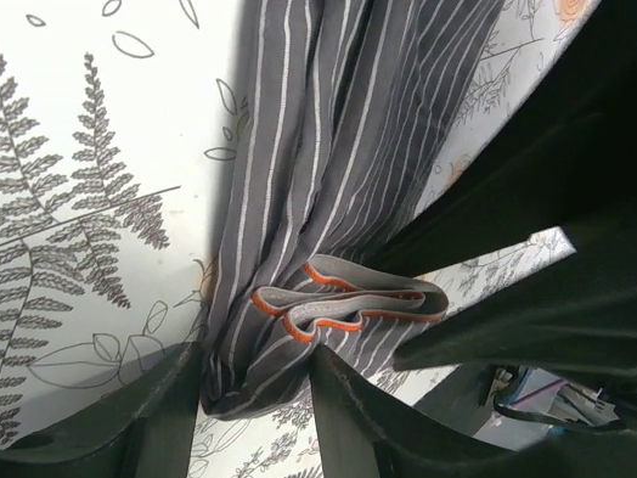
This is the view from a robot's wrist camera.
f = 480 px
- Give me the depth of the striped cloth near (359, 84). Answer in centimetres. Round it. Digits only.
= 14
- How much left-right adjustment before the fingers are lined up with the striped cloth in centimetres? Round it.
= right 3
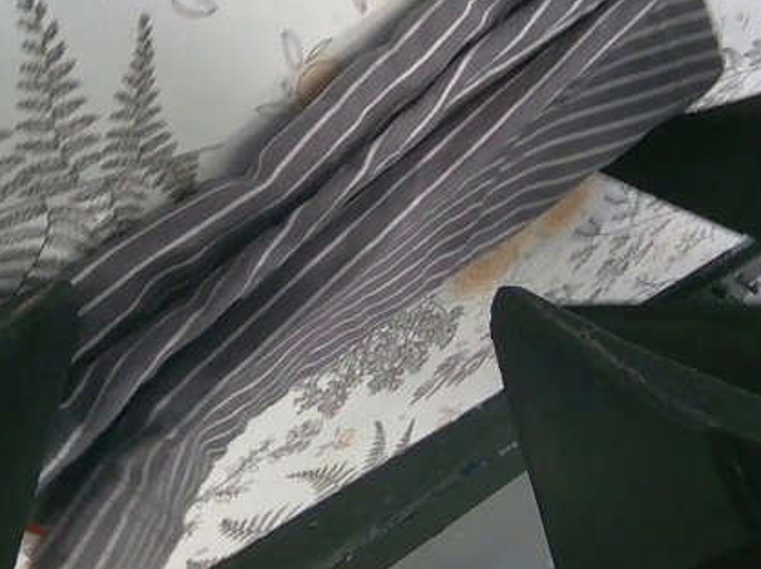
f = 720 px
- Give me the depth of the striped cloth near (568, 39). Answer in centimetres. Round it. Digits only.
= 19
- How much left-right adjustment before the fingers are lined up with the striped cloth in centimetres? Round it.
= right 8
